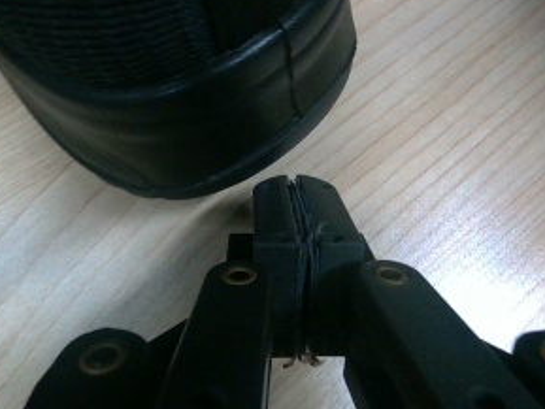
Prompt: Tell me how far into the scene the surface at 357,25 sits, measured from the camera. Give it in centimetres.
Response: 13.6cm

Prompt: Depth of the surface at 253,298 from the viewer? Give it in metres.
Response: 0.067m

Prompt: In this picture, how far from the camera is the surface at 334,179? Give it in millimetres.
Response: 123mm

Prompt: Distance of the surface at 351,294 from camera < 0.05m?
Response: No

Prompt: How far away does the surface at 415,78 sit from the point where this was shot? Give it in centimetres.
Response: 13.2cm

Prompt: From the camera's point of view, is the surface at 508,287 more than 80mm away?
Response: Yes

